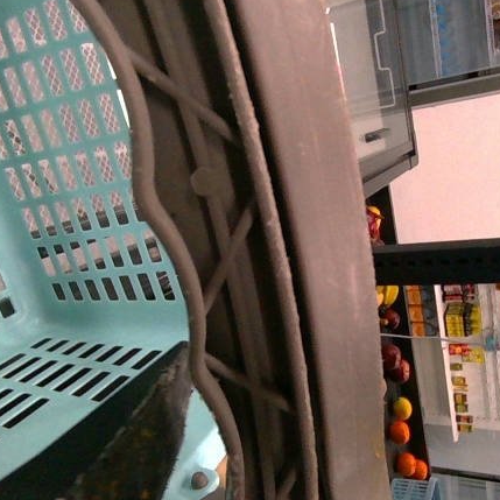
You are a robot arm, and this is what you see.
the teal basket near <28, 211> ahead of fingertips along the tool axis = 21cm
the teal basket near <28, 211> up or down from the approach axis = down
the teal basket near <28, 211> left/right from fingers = 20cm to the left
